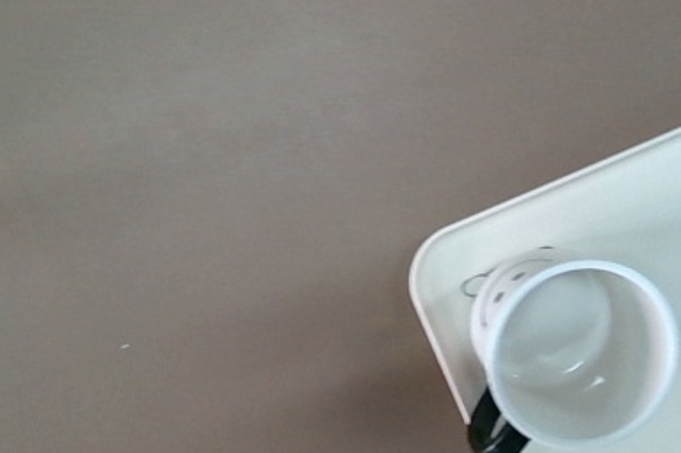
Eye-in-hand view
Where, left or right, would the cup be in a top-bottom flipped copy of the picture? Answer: right
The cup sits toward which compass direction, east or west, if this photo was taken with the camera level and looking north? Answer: east
